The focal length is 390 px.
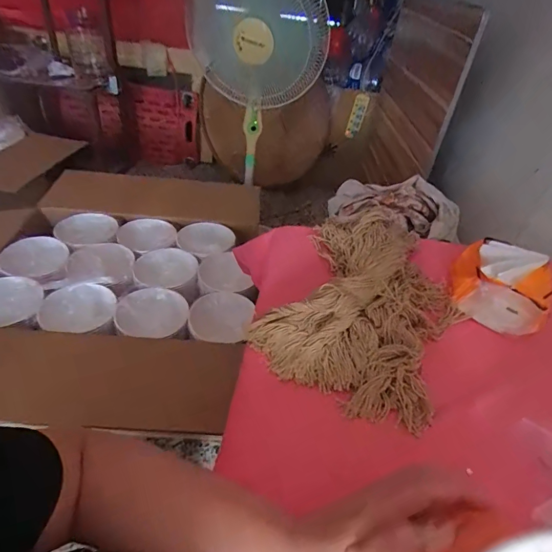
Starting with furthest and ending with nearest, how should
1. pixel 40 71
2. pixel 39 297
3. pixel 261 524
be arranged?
pixel 40 71, pixel 39 297, pixel 261 524

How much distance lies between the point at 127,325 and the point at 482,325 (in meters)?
0.743

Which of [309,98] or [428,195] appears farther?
[309,98]

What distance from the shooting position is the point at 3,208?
1.231 meters

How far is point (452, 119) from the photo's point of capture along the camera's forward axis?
1348 millimetres

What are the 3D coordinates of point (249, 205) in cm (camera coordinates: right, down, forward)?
(-11.3, -29.6, 165.3)

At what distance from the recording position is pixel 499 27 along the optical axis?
1.126 meters

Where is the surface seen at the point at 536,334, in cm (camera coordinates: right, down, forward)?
(34.4, 7.7, 51.9)

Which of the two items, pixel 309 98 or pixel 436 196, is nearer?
pixel 436 196

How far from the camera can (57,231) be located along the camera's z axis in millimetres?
1217

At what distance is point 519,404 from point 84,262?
96.6cm

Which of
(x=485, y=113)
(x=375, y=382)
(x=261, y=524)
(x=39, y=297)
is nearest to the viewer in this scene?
(x=261, y=524)

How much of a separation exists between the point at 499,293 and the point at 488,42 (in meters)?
1.000

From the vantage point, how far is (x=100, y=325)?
2.909 ft

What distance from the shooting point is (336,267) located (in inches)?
23.65

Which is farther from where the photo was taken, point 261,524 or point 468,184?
point 468,184

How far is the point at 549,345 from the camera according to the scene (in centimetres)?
51.1

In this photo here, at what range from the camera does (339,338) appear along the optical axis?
0.460 metres

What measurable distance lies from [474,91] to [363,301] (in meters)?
1.119

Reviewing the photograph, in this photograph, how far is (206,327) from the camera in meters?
0.911

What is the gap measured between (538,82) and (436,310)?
3.341 feet

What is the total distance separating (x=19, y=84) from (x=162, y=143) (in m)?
0.899

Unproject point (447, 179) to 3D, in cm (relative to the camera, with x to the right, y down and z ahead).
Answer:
(63.3, -35.7, 145.5)
